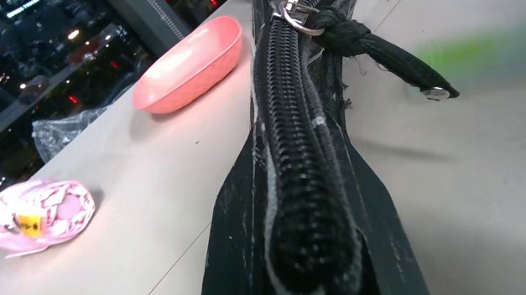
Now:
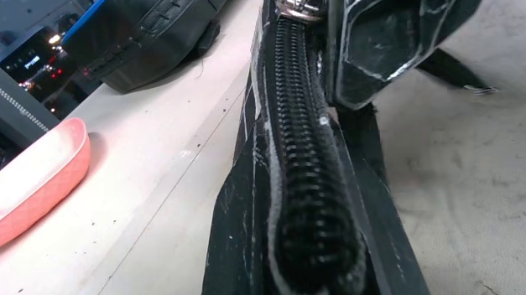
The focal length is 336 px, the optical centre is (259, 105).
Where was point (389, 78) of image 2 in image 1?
moved
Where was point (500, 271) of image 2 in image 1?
out of view
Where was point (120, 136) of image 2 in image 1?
hidden
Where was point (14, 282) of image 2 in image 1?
[188, 137]
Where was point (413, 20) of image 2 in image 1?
moved
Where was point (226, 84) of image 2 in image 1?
out of view
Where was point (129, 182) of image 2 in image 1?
hidden
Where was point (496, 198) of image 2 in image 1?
out of view
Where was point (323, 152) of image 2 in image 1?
on the gripper
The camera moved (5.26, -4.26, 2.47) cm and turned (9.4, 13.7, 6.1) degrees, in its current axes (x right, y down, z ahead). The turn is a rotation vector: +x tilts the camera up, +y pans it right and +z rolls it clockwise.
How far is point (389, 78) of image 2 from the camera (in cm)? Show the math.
In image 1: it moved, so can't triangulate
Depth by eye ≈ 6.4 cm
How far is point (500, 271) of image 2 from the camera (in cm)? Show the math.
In image 1: out of view, so can't triangulate
Depth by eye ≈ 9.7 cm
